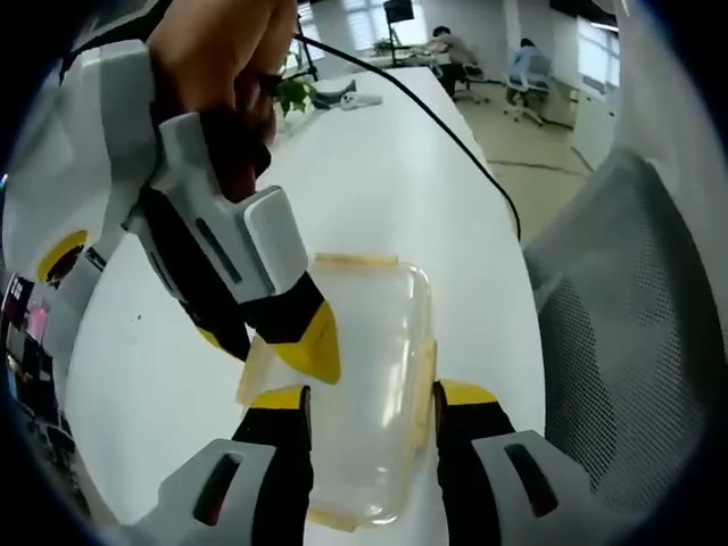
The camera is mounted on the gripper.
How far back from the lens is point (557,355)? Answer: 179mm
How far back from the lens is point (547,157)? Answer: 1668mm
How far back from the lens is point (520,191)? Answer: 1438mm
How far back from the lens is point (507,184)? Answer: 1498mm
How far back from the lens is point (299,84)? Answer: 483mm
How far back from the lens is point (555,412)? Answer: 154mm
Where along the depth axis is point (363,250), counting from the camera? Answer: 276mm
